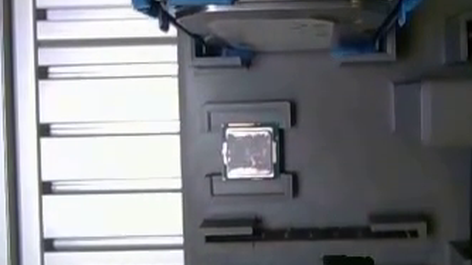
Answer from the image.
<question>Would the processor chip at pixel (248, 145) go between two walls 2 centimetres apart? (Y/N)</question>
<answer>N</answer>
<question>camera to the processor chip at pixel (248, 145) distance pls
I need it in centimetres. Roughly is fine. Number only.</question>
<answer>36</answer>
